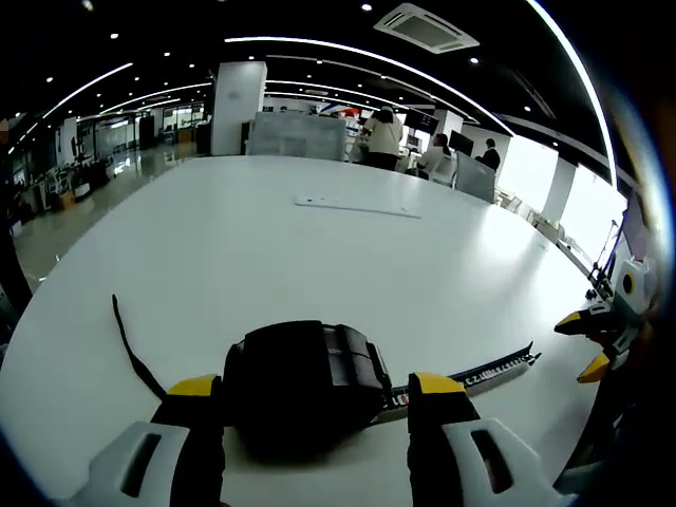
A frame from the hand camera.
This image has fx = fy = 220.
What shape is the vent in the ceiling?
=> The ceiling vent is roughly square, though it looks stretched by the lens.
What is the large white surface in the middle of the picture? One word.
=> Table
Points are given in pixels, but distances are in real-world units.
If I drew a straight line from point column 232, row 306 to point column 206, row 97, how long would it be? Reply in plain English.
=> The straight-line distance between point column 232, row 306 and point column 206, row 97 is 245.6 inches.
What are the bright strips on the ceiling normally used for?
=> Lighting the room
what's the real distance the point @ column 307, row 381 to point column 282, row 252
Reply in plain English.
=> A string stretched from the point @ column 307, row 381 to point column 282, row 252 would measure 8.6 inches.
